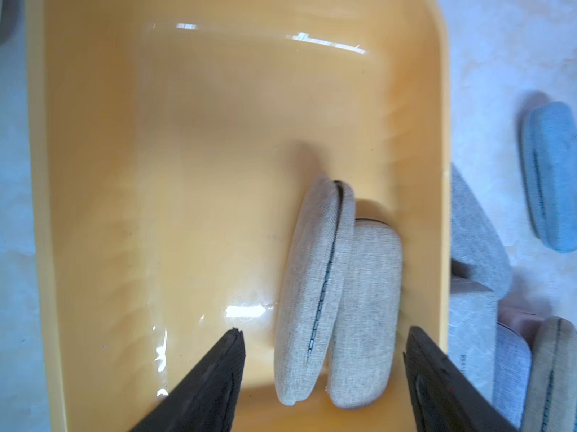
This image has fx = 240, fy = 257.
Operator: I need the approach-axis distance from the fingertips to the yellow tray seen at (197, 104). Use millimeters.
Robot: 148mm.
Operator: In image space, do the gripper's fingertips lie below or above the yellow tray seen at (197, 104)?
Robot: Below.
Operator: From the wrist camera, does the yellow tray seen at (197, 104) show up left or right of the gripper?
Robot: Left.
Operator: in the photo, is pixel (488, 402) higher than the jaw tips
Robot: No.
